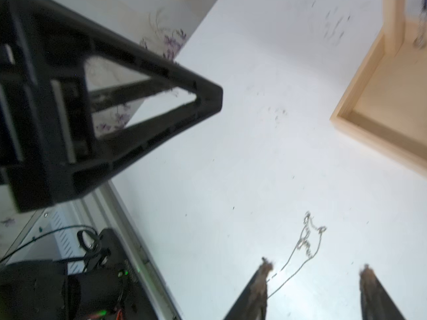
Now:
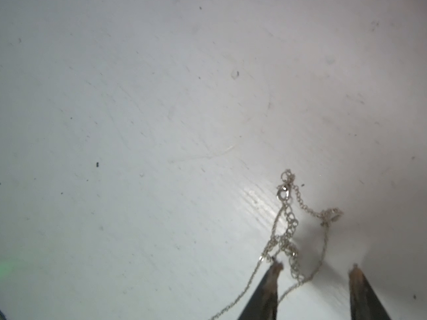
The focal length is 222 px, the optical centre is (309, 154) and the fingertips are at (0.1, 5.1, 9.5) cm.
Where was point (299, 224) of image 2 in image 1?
[310, 233]
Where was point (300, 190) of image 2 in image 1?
[312, 219]
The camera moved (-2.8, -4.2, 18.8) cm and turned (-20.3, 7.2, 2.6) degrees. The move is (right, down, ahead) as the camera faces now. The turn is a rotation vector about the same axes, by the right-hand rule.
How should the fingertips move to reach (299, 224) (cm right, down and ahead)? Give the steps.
Match in image 1: (310, 233)
Lens distortion: small, but non-square pixels can throw off triangulation
Depth by eye ≈ 10.8 cm
Right of the camera ≈ -0.5 cm
Down from the camera ≈ 3.1 cm
Offset = (right, down, depth) − fingertips = (-0.5, 3.1, 10.8) − (0.1, 5.1, 9.5) = (-0.6, -2.0, 1.3) cm
Would the fingertips close on that exact spot? no
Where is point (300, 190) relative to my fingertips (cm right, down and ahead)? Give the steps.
Match in image 1: (312, 219)
Lens distortion: small, but non-square pixels can throw off triangulation
Depth by eye ≈ 10.6 cm
Right of the camera = (x − centre x) × depth / focal length = (300 − 309) × 10.6 / 222 = -0.4 cm
Down from the camera = (y − centre y) × depth / focal length = (190 − 154) × 10.6 / 222 = 1.7 cm
Offset = (right, down, depth) − fingertips = (-0.4, 1.7, 10.6) − (0.1, 5.1, 9.5) = (-0.5, -3.4, 1.1) cm
Would the fingertips close on that exact spot? no
